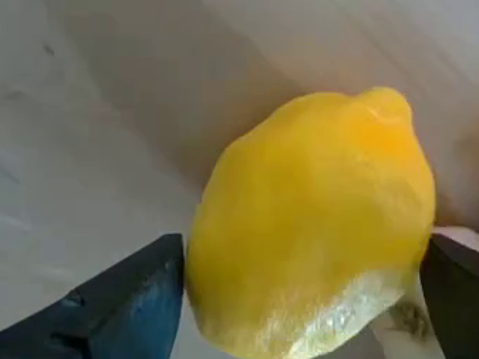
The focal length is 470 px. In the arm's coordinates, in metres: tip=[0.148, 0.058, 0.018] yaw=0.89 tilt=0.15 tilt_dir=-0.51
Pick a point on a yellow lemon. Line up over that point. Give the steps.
Yellow lemon: at (316, 213)
Going straight down, the gripper lands at: (313, 254)
Offset right in the picture ≈ -0.002 m
Offset up in the picture ≈ 0.020 m
Picture right, in the arm's axes = (cos(yaw), sin(yaw)) = (cos(0.89), sin(0.89)) = (0.629, 0.777)
Picture up, in the arm's axes = (-sin(yaw), cos(yaw)) = (-0.777, 0.629)
Move = offset right × picture right + offset up × picture up = -0.002 × (0.629, 0.777) + 0.020 × (-0.777, 0.629) = (-0.017, 0.011) m
Goal = tip + move = (0.148, 0.058) + (-0.017, 0.011) = (0.131, 0.069) m
Distance to move = √((-0.017)² + 0.011²) = 0.02025 m
Lined up to begin with (within 0.02 m)? 0.02025 ≥ 0.02, so no
